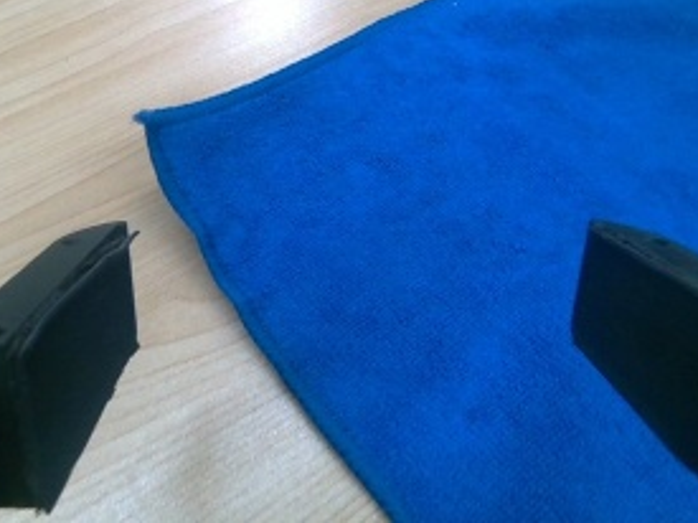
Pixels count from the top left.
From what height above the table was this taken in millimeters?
158
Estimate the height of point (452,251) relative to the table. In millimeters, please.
0
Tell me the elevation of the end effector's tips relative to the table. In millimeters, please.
60
